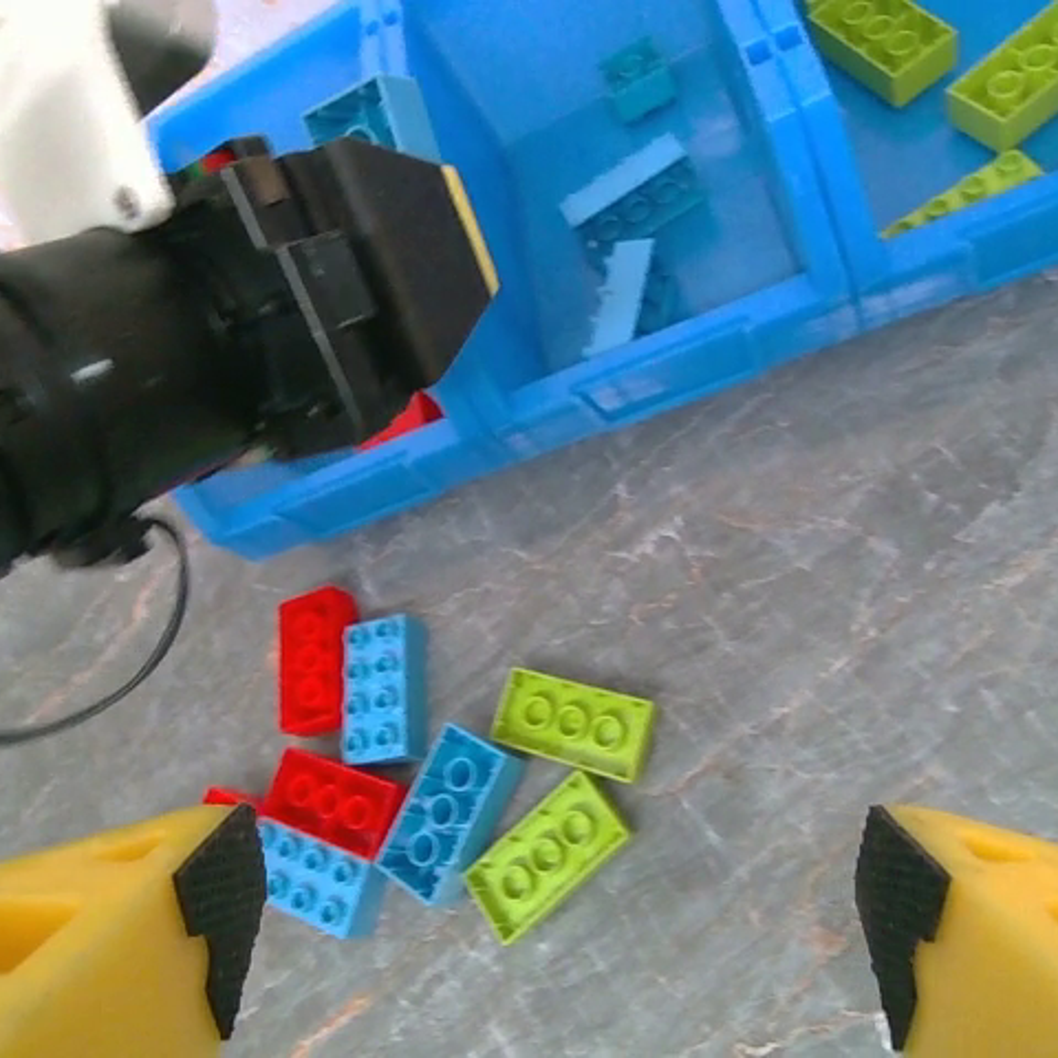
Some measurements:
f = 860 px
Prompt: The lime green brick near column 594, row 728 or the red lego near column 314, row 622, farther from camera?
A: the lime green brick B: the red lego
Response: B

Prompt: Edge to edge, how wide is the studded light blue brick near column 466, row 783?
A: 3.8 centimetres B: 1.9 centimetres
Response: A

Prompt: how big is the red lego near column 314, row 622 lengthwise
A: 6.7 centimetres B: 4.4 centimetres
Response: A

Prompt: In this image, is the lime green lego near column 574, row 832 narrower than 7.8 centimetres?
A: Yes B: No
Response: A

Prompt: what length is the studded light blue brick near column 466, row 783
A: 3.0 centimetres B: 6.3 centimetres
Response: B

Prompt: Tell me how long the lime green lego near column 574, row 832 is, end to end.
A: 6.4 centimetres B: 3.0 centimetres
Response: A

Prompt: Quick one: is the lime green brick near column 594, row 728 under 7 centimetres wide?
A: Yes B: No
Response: A

